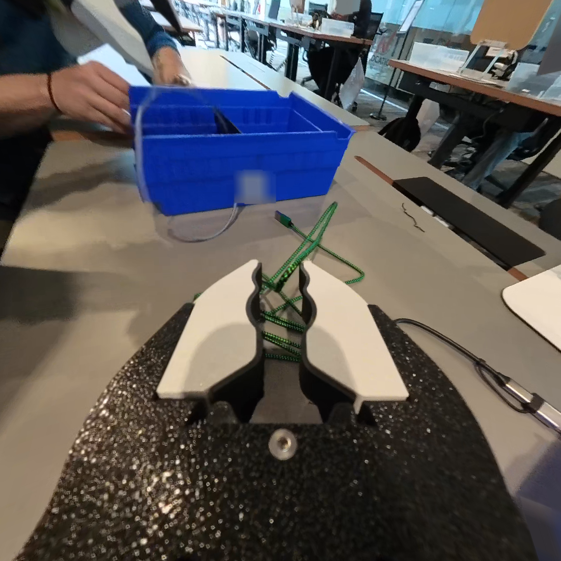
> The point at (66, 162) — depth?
~38.8 cm
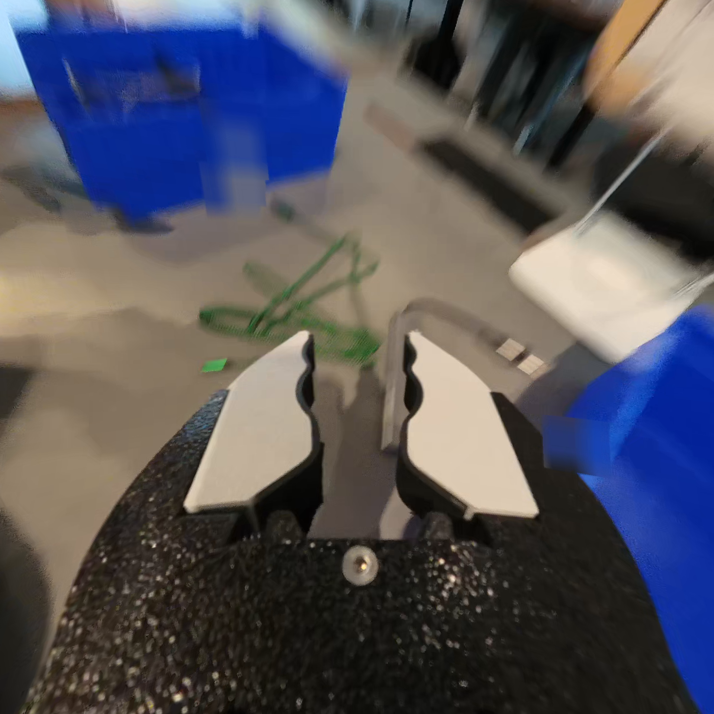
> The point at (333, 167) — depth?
~42.2 cm
